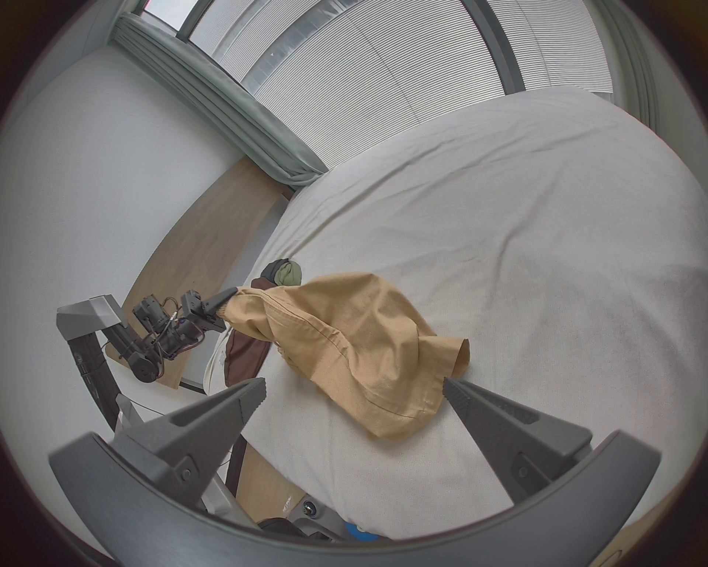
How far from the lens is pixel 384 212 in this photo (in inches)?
20.54

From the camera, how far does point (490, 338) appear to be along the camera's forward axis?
0.724 feet

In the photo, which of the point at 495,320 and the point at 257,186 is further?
the point at 257,186

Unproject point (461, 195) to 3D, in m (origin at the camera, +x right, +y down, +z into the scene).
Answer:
(0.248, -0.205, 0.384)

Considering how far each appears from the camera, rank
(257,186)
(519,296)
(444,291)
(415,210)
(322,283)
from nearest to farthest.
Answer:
(519,296), (444,291), (322,283), (415,210), (257,186)

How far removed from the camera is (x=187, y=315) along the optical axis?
0.26 meters

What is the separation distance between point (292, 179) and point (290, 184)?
0.05m

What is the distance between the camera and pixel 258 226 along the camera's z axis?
3.667 ft

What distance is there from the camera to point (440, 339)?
20.9 cm

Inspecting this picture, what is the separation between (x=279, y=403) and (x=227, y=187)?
1.22 meters

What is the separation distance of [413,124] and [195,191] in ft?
4.45

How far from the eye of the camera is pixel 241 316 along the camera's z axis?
0.990ft

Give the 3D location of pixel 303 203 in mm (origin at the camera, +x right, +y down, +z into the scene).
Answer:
(-300, -472, 1063)

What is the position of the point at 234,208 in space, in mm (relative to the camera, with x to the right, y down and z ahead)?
(-731, -460, 1006)

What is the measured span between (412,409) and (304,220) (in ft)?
2.86

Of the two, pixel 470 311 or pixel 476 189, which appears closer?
pixel 470 311

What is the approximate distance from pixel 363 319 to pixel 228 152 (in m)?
1.50

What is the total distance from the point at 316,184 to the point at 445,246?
1089 mm

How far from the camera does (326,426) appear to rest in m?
0.29

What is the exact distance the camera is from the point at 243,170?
3.484ft

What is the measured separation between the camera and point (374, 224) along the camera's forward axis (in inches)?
20.52

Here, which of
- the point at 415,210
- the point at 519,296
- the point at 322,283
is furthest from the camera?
the point at 415,210
